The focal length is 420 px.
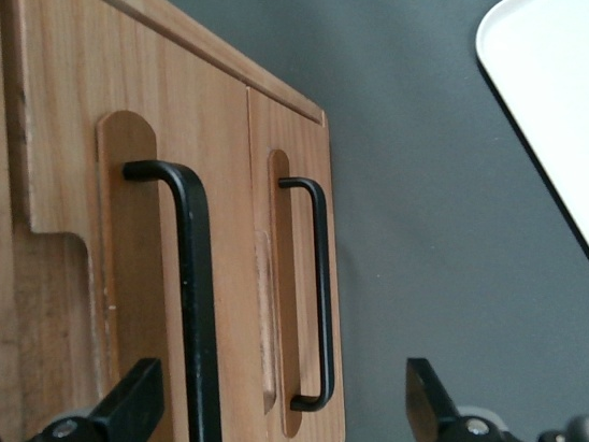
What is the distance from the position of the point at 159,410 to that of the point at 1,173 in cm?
9.0

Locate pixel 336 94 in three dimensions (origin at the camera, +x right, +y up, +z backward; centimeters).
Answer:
(4.3, 12.8, -41.7)

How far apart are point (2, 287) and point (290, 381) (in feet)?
0.726

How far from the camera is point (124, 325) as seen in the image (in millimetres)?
161

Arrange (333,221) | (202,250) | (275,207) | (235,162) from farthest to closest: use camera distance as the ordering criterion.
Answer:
(333,221) → (275,207) → (235,162) → (202,250)

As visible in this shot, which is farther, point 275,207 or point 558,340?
point 558,340

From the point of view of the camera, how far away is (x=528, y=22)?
342 millimetres

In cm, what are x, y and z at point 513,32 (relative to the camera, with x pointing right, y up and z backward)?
(18.7, 16.1, -34.7)

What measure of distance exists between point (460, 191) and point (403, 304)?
120 millimetres

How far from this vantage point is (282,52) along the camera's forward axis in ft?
1.436

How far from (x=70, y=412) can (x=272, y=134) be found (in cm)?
21.5

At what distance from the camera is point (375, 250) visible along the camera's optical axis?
0.408 meters

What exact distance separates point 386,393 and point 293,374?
0.145 metres

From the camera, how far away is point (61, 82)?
0.478 feet

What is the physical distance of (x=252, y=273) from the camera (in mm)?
266

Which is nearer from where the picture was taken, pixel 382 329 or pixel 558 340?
pixel 558 340

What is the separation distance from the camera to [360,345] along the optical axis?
419 millimetres

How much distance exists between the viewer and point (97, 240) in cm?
15.5

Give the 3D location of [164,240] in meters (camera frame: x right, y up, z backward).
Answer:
(-0.058, -0.009, -0.187)

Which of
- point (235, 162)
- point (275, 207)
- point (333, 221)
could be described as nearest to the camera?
point (235, 162)

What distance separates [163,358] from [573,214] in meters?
0.335

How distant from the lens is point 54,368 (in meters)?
0.141
